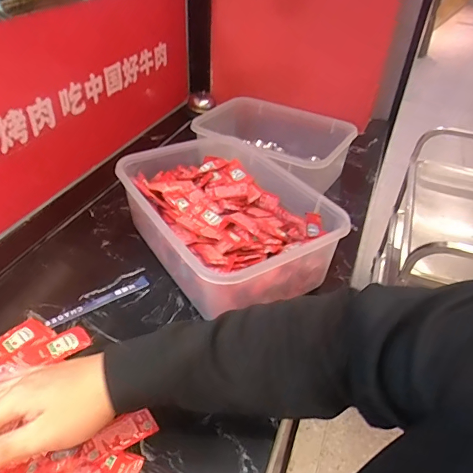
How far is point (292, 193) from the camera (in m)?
0.63
